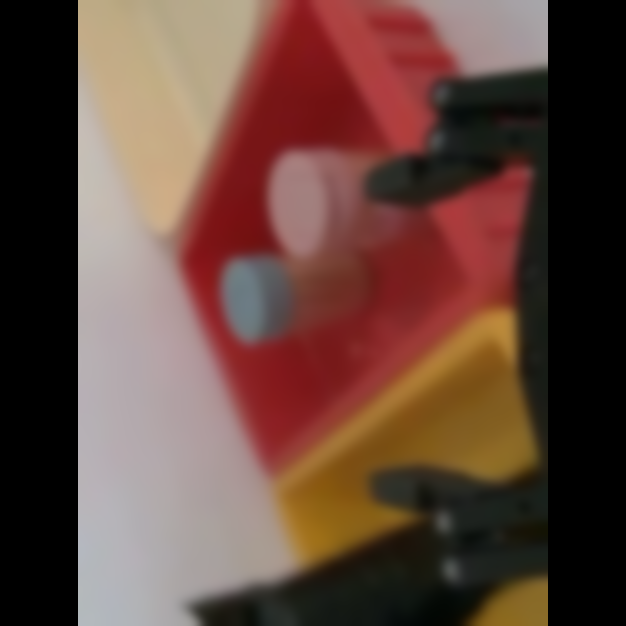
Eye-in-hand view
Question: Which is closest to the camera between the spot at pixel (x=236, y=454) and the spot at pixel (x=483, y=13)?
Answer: the spot at pixel (x=483, y=13)

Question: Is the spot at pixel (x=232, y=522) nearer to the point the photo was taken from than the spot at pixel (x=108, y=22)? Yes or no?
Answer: yes

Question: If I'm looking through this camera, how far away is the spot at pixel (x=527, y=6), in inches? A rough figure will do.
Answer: approximately 11 inches

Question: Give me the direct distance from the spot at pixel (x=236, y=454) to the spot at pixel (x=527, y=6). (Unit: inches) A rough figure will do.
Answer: approximately 12 inches

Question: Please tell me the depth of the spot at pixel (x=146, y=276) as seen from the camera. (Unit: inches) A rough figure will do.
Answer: approximately 17 inches

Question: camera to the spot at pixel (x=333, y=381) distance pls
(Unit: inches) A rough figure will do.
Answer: approximately 16 inches

